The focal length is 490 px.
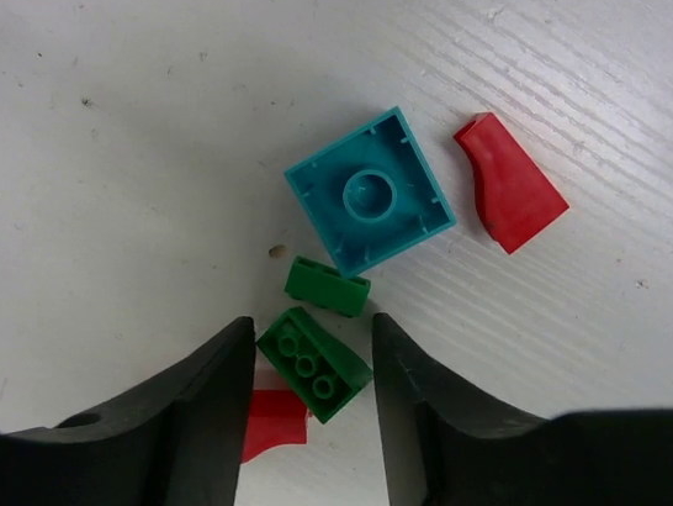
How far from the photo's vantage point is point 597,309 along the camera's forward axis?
0.475ft

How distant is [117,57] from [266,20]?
0.044 meters

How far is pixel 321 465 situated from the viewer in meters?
0.167

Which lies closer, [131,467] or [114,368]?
[131,467]

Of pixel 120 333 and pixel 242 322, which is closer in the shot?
pixel 242 322

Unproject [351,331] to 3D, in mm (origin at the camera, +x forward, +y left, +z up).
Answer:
(152, -5, -25)

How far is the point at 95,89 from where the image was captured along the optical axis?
14.0 cm

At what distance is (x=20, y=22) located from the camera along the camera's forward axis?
0.448 ft

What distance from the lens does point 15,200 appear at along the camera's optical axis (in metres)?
0.151

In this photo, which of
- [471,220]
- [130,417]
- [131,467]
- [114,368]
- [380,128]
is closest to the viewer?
[131,467]

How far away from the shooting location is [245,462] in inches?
3.88

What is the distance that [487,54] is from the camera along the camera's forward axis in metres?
0.129

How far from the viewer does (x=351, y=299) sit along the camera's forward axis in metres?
0.143

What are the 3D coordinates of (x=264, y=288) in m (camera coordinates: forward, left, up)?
(0.152, 0.022, -0.011)

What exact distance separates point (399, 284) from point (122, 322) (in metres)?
0.091

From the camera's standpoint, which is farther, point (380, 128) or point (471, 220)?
point (471, 220)

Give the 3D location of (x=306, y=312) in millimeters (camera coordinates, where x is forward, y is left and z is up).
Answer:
(152, 9, -19)

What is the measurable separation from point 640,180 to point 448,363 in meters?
0.075

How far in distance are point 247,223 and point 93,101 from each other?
0.186 feet

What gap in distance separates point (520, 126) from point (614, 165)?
2.8cm

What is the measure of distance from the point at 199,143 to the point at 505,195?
86 mm

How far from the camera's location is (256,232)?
0.147 meters

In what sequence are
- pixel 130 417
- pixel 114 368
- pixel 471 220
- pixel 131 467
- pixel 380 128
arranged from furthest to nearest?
pixel 114 368, pixel 471 220, pixel 380 128, pixel 130 417, pixel 131 467
